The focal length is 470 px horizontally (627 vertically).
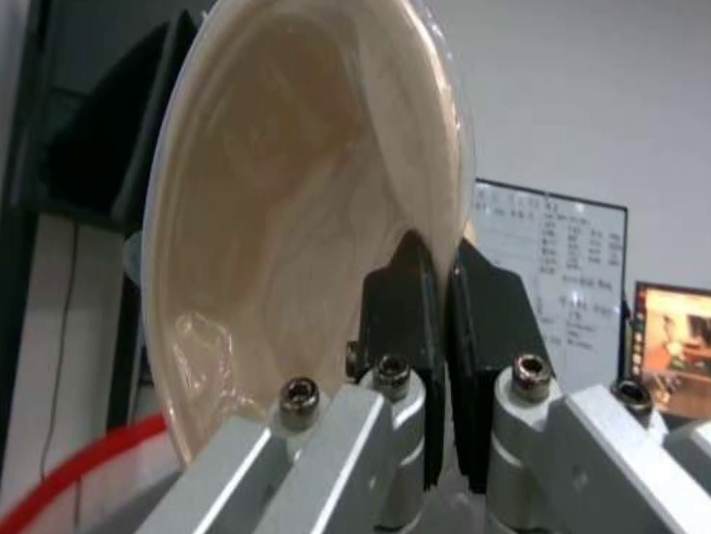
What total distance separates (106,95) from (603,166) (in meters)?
2.57

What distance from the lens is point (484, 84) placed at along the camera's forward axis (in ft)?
8.38

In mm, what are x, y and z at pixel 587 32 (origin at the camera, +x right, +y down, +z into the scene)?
(1360, -1033, 2578)

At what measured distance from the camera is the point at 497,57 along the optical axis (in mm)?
2557

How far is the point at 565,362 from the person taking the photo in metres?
2.48

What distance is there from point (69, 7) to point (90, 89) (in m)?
0.10

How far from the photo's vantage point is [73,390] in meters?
1.09

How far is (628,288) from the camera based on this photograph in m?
2.53

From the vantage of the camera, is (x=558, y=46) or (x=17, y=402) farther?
(x=558, y=46)

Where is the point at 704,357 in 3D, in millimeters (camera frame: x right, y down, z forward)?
(832, 162, 1043)

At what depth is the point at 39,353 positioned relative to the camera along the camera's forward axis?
37.09 inches

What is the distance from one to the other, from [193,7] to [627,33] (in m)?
2.55

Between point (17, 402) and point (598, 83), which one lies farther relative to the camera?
point (598, 83)

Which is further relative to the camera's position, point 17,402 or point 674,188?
point 674,188

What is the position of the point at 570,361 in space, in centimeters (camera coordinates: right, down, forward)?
(118.8, 39.3, 248.8)

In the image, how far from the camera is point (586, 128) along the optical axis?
101.43 inches

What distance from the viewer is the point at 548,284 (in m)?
2.47

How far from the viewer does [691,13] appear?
2606mm

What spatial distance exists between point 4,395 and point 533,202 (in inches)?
90.46

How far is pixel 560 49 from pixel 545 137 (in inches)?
15.82

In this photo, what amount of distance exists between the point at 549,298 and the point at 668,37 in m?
1.43
